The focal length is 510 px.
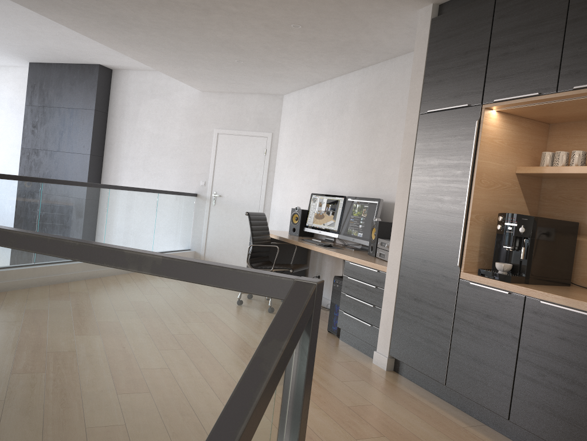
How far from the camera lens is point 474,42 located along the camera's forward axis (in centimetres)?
327

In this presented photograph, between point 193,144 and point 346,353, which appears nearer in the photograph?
point 346,353

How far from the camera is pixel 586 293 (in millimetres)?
2802

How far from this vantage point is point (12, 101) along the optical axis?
9.32 metres

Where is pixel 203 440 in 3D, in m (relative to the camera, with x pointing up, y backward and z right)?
(-0.52, -1.19, -0.21)

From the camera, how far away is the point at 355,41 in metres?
4.71

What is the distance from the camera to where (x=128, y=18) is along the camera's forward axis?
4816 mm

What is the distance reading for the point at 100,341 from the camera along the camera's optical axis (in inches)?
51.0

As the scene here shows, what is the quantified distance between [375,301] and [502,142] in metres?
1.52

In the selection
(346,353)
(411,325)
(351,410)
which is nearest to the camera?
(351,410)

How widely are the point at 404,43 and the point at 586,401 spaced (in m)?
3.32

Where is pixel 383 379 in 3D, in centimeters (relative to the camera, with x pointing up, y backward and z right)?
(-111, -356, 63)

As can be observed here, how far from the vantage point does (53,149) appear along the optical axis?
338 inches

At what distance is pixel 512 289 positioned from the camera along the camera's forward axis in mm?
2836

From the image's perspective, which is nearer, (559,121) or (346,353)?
(559,121)

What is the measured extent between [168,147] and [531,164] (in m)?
6.07

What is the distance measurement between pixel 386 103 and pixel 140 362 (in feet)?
14.4

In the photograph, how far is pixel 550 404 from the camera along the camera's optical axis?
101 inches

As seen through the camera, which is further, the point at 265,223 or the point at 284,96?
the point at 284,96

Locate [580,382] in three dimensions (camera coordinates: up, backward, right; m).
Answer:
(-0.77, -2.43, 1.37)

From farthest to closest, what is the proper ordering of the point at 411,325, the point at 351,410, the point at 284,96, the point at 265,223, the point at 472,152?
the point at 284,96, the point at 265,223, the point at 411,325, the point at 472,152, the point at 351,410

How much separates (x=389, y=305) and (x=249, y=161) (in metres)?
4.41

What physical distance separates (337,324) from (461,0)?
275 cm
